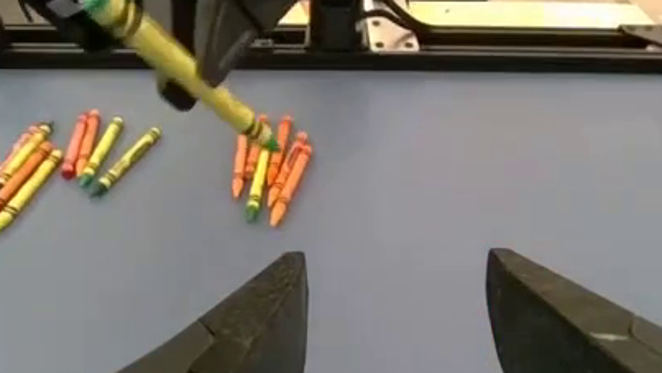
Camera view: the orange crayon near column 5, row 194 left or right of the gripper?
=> left
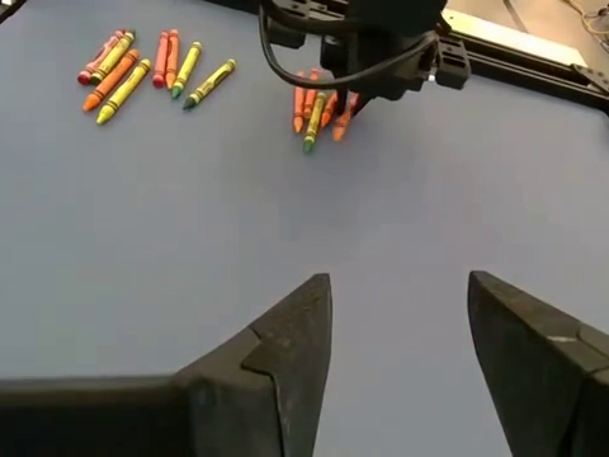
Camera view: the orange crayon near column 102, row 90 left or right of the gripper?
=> left
